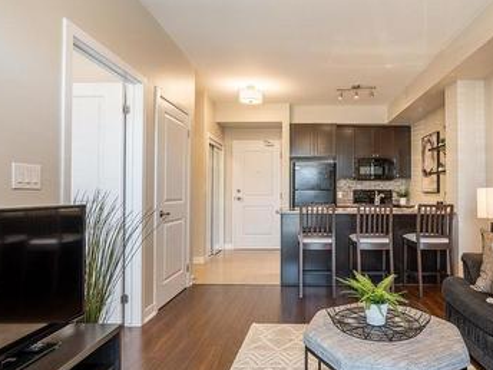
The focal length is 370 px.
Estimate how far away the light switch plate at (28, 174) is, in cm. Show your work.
Edges: (11, 176), (41, 176)
Physical span ≈ 15.0 cm
Span in the image = 41 - 11 = 30 px
Depth = focal length × physical span / span in the image = 370 × 15.0 / 30 = 185.0 cm
